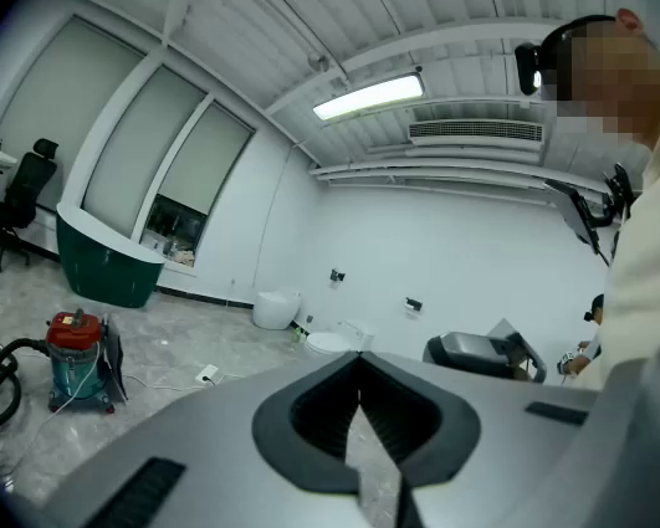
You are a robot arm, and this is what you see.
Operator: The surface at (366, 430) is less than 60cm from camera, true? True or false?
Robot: false
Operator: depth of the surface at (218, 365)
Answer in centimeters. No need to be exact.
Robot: Roughly 137cm.
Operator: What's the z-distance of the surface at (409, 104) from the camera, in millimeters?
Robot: About 1295mm from the camera.
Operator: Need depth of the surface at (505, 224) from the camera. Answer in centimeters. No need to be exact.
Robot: The camera is 151cm from the surface at (505, 224).
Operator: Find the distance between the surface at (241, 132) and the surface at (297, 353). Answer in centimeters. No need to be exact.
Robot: Best guess: 314cm.
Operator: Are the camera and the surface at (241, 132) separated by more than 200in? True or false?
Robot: false
